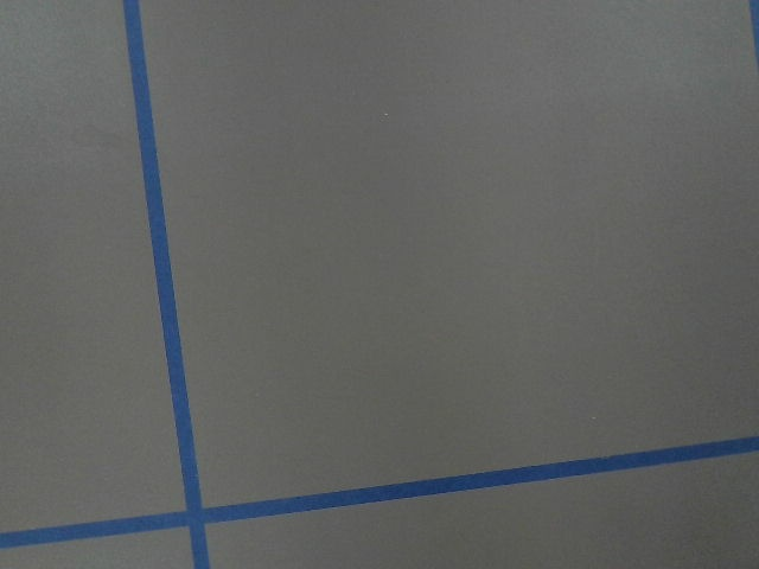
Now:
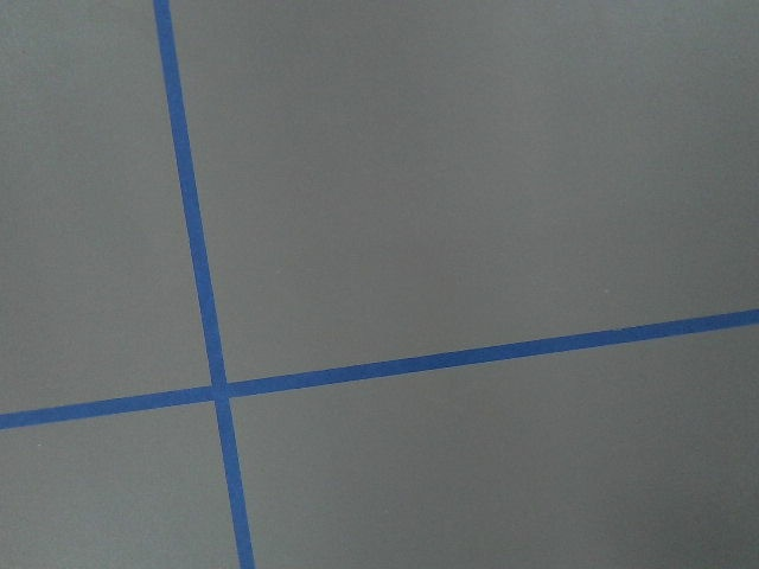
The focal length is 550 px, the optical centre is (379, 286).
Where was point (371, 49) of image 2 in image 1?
[355, 173]
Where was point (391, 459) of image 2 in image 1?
out of view
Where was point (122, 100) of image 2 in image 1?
[105, 221]
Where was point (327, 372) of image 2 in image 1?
[306, 498]
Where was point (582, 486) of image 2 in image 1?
out of view
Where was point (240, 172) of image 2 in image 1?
[220, 294]
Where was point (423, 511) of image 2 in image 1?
out of view
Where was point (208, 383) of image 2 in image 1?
[182, 508]
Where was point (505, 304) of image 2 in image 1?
[490, 429]
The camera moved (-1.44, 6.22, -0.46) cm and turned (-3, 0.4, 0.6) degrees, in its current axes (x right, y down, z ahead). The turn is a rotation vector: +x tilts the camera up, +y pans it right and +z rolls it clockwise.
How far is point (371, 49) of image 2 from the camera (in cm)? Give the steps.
Match in image 1: (355, 173)
Lens distortion: small
Corrected for the turn = (355, 173) rotated by (3, -0.4, -0.6) degrees = (349, 143)
Shift in y = 143 - 49 = 94 px
Pixels from centre = 143 - 286 = -143 px
Depth = (focal length * move down - pixels from centre * move ahead) / shift = (550 * 6.22 - (-143) * (-0.46)) / 94 = (3421 - 65.78) / 94 = 3355.22 / 94 = 35.7 cm
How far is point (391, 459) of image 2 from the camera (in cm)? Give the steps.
Match in image 1: out of view, so can't triangulate
Depth ~ 37.5 cm
